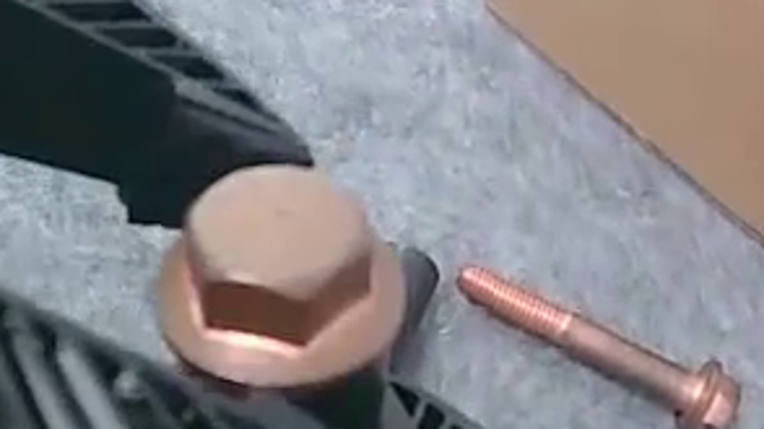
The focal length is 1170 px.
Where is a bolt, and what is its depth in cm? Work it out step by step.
Position in the image: (705, 393)
Edges: (515, 283), (734, 418)
Size in pixels = sqrt((734 - 515)^2 + (418 - 283)^2) = 257 px
Actual size: about 6.2 cm
Distance from the camera = focal length * actual size / size in pixels = 1170 * 6.2 / 257 = 28.2 cm
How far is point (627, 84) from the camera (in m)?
0.34
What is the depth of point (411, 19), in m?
0.36
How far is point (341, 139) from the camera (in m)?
0.32
